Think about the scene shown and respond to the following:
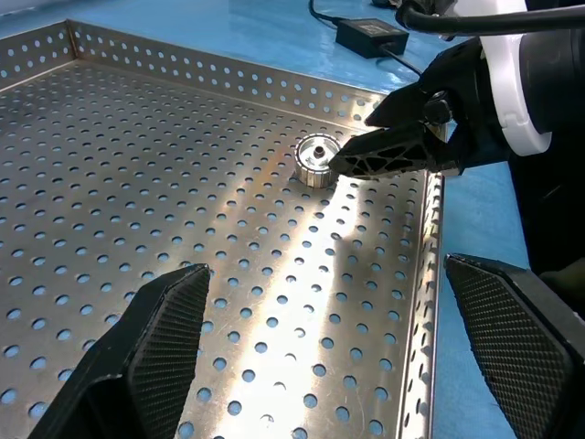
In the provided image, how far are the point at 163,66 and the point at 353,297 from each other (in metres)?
0.322

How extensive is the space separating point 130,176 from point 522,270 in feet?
0.880

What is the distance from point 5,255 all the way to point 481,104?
27.5cm

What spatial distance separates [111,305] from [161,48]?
0.291m

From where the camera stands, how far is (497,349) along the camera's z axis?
0.078 meters

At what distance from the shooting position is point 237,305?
0.680ft

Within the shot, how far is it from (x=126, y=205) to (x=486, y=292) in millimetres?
237

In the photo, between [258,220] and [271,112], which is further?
[271,112]

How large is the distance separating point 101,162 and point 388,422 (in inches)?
10.70

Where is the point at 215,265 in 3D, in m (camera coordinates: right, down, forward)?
(-0.049, 0.026, 0.225)

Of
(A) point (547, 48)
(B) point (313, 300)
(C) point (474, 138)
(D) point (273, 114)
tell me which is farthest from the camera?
(D) point (273, 114)

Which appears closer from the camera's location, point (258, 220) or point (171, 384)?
point (171, 384)

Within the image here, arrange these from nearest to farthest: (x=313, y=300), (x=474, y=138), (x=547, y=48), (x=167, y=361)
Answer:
(x=167, y=361)
(x=547, y=48)
(x=474, y=138)
(x=313, y=300)

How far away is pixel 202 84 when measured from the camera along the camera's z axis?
37.6 centimetres

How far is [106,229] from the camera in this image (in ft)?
0.771

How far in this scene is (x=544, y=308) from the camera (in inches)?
2.65

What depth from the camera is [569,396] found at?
0.061 meters

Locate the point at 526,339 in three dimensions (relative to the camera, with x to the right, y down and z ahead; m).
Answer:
(0.045, 0.022, 0.068)

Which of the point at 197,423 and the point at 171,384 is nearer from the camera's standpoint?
the point at 171,384

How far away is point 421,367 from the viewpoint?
16.2 centimetres

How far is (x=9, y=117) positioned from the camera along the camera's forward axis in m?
0.313

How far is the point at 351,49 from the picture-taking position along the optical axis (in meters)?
0.507

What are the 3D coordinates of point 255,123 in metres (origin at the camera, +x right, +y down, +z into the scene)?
(-0.037, -0.097, 0.342)
